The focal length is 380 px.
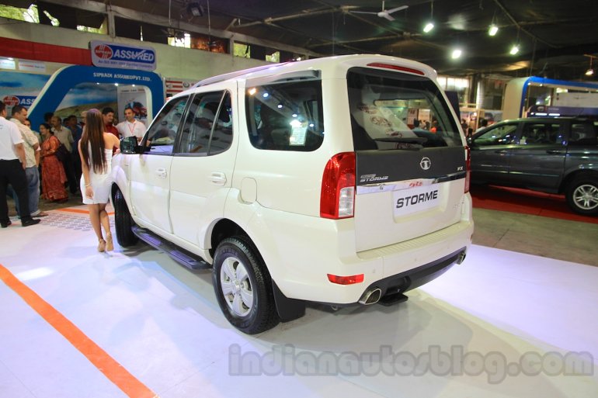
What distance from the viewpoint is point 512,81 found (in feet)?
47.1

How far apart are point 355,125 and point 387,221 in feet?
1.88

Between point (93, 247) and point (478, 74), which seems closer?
point (93, 247)

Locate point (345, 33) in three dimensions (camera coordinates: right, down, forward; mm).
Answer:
(1634, -5753, 13070)

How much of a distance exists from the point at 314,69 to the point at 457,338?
2043 millimetres

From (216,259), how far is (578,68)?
23.3 meters

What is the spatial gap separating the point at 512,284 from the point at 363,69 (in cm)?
260

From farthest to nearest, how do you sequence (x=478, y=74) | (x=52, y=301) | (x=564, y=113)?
1. (x=478, y=74)
2. (x=564, y=113)
3. (x=52, y=301)

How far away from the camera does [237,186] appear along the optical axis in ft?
7.90

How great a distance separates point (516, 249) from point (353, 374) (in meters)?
3.24

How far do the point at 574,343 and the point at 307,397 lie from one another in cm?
191

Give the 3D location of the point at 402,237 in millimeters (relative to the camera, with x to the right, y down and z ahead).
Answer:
(622, 228, 2256)

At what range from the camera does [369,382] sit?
2178mm

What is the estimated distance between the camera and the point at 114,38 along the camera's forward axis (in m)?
11.5

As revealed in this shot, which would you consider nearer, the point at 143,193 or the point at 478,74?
the point at 143,193

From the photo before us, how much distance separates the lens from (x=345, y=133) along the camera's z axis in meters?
1.96

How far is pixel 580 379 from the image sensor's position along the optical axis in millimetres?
2211

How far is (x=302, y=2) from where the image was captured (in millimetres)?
9625

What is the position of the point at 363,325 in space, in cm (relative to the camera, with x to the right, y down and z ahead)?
(48, 94, 278)

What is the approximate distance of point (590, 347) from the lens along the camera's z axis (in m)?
2.53

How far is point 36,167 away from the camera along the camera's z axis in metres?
5.95

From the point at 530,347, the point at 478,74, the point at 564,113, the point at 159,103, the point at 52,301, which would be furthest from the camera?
the point at 478,74

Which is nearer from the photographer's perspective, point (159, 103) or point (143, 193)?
point (143, 193)
